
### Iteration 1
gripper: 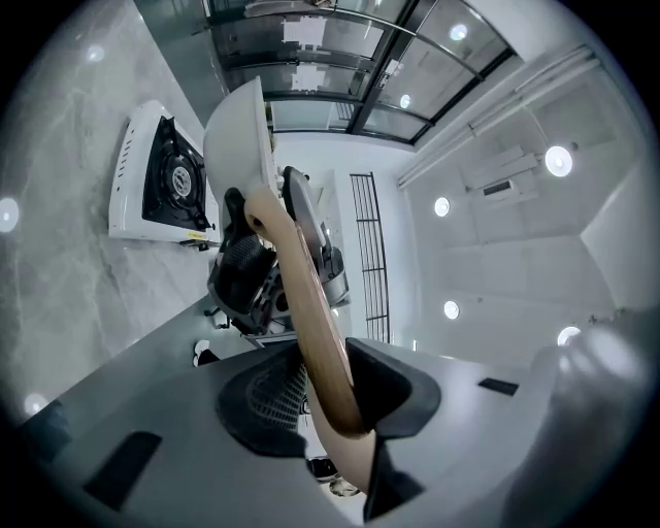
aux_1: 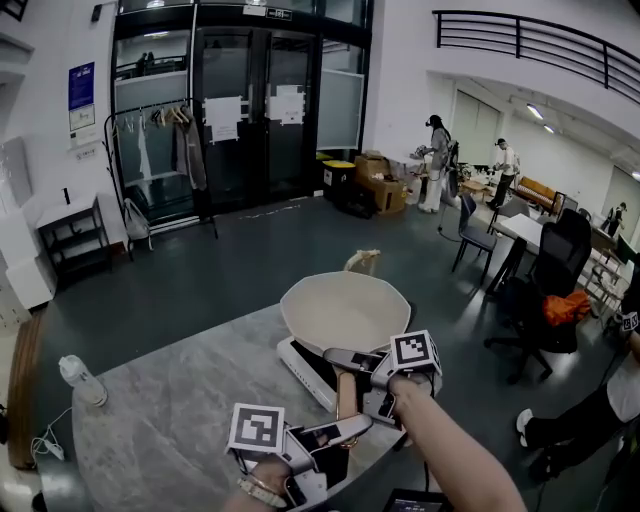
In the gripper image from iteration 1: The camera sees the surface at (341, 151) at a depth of 3.20 m.
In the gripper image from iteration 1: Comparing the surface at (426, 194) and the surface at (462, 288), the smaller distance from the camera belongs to the surface at (462, 288).

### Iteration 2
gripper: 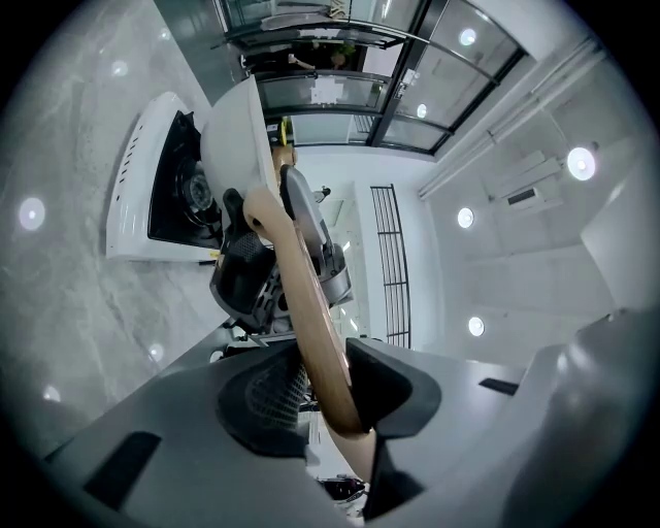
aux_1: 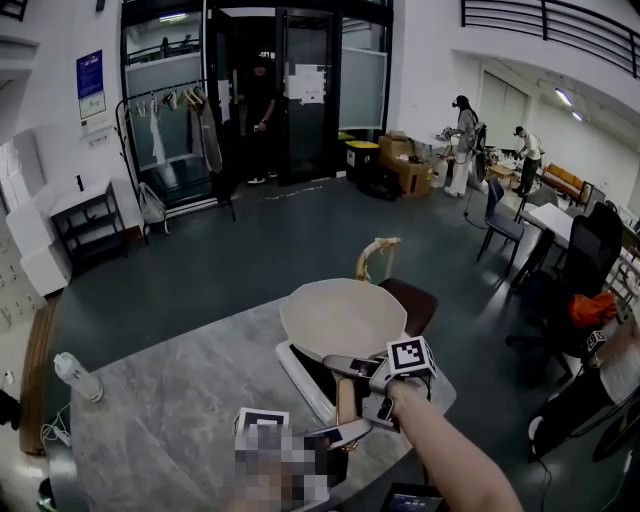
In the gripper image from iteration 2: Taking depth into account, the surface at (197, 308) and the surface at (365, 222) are 4.26 m apart.
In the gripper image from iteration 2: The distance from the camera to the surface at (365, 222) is 4.13 m.
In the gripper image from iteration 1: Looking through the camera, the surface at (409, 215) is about 4.59 m away.
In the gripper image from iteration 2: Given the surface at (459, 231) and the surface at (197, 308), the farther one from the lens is the surface at (459, 231).
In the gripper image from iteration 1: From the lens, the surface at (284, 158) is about 3.20 m away.
